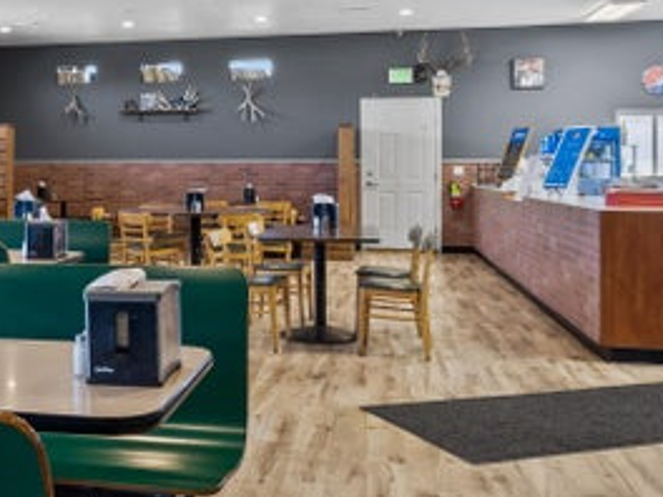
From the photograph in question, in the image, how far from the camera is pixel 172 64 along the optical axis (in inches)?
529

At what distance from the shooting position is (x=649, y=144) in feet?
43.6

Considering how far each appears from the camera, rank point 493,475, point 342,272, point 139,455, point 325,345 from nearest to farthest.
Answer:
1. point 139,455
2. point 493,475
3. point 325,345
4. point 342,272

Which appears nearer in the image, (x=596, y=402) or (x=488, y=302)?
(x=596, y=402)

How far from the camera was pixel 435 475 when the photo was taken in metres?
3.85

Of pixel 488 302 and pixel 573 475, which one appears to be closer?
pixel 573 475

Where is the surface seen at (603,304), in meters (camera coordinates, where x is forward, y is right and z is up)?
(6.28, 1.67, -0.34)

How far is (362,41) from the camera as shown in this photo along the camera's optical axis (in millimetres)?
13420

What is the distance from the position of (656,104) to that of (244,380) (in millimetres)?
11986

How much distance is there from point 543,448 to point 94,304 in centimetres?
307

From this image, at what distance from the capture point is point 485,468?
3.99 m

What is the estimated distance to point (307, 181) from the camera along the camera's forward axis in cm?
1351

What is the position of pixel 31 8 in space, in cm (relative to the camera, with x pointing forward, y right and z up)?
(1035, -365, 294)

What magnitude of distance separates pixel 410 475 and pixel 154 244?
195 inches

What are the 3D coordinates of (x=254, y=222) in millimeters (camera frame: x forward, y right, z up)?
(7295, -646, 217)

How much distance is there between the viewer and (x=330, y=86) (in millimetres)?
13492

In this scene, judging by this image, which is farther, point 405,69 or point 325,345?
point 405,69

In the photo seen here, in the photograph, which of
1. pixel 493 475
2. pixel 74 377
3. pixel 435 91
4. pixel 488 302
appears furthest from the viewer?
pixel 435 91

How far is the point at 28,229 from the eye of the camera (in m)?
3.52

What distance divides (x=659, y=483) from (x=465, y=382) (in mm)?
1645

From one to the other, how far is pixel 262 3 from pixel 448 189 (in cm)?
421

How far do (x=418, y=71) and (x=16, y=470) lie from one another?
12805mm

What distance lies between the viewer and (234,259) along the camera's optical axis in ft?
25.2
